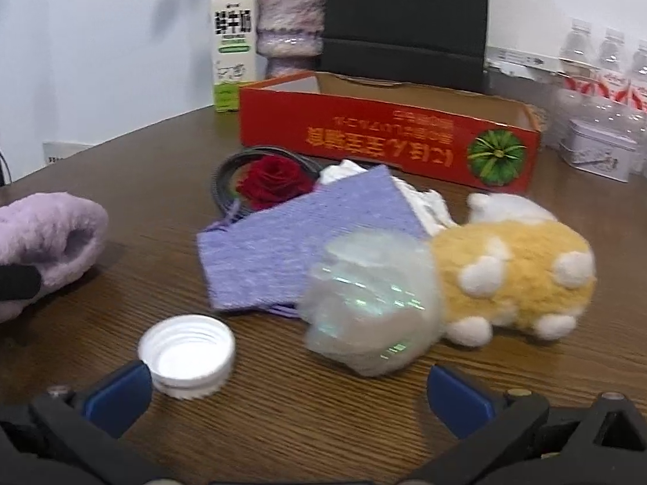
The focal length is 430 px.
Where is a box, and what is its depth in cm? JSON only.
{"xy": [443, 133], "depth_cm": 38.8}
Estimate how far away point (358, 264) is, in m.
0.168
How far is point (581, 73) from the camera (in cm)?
45.6
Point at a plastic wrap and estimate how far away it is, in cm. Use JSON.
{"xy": [369, 304], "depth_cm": 16.0}
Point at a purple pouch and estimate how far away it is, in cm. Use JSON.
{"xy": [256, 261], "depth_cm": 25.5}
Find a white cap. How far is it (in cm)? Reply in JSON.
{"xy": [189, 353], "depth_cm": 17.7}
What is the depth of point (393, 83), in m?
0.591
